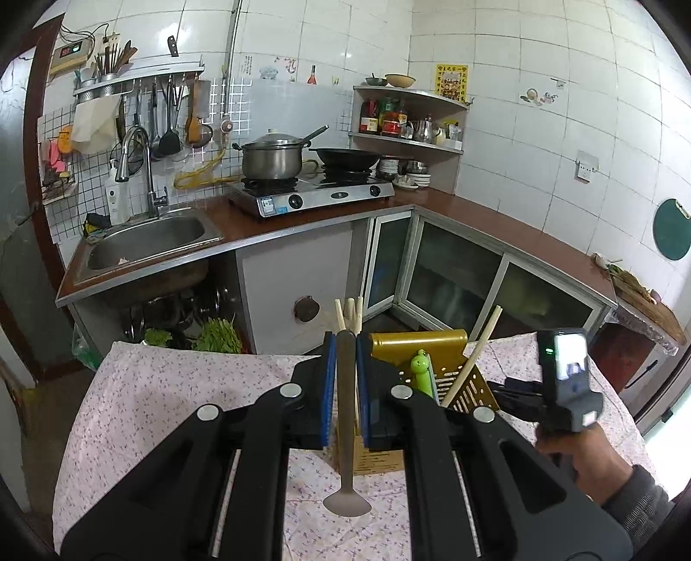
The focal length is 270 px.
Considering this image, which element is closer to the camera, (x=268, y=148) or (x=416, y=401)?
(x=416, y=401)

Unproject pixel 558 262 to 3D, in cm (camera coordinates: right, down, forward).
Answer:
(94.1, -5.8, 90.0)

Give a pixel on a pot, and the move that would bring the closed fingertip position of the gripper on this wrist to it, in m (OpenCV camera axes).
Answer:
[272, 160], offset (-0.269, -0.463, 0.774)

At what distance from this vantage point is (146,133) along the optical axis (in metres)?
0.692

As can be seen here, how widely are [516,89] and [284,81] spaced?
4.499 ft

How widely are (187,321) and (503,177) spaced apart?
194.7cm

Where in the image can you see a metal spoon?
[346, 436]

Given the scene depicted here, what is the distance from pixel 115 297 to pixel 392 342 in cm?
82.7

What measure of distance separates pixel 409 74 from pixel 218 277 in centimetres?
192.6

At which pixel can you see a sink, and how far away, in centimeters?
(143, 237), 82.2 centimeters

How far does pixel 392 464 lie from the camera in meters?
0.242

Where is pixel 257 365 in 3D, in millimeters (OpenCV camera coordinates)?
(-139, 142, 390)

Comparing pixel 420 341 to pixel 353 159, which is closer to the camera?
pixel 420 341

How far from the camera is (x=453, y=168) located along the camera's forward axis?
1.623 metres

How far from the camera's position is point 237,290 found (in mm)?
889

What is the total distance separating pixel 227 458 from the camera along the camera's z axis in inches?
2.31

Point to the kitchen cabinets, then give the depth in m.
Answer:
[454,276], 1.306 m

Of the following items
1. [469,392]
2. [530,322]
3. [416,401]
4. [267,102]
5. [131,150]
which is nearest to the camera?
[416,401]

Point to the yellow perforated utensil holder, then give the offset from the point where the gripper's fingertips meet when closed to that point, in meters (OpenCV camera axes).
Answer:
[449,380], offset (0.124, 0.090, 0.153)

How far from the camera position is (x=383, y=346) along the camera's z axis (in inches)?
9.54

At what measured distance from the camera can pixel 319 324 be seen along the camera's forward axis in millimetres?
1328

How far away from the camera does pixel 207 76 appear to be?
831 mm
